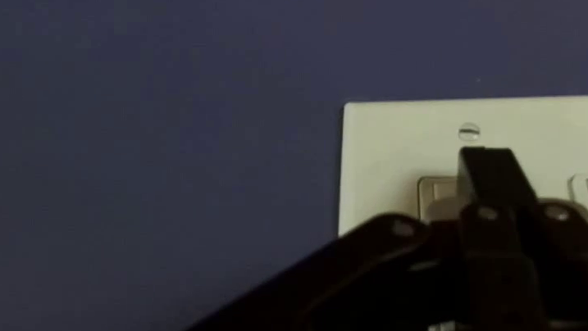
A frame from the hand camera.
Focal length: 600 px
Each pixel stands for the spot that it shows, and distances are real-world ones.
I want to know how far pixel column 407, row 52 is from pixel column 223, row 261. -> 0.091 meters
Estimate the distance between the camera and pixel column 52, row 138. -> 0.216 meters
At what distance from the camera does pixel column 19, row 260 appear? -> 0.203 meters
How much is the distance from pixel column 392, row 14 to pixel column 451, row 12? -> 0.021 meters
Camera-to-pixel column 407, row 52 range? -> 0.202 meters
Depth reading at pixel column 445, row 38? -> 0.202 meters
distance from pixel column 52, row 138 to pixel column 445, row 38? -> 0.138 meters
